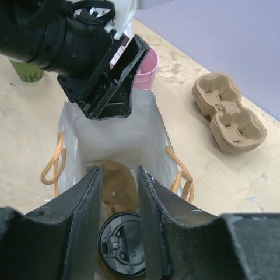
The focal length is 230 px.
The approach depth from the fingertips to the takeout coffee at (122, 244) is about 1.3 centimeters.
